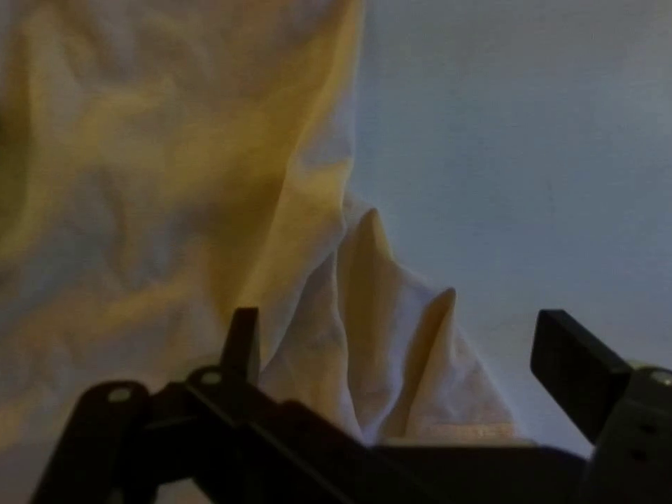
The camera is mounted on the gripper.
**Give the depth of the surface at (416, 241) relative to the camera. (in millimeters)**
Approximately 213 mm.

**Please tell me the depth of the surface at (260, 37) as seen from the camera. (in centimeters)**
Approximately 18.1 cm.

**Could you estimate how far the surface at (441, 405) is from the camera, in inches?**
Approximately 9.1 in.

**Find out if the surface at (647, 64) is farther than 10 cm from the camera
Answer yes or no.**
Yes.

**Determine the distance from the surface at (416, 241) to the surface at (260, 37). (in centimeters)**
Approximately 9.9 cm.

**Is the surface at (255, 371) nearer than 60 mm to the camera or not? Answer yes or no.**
No.

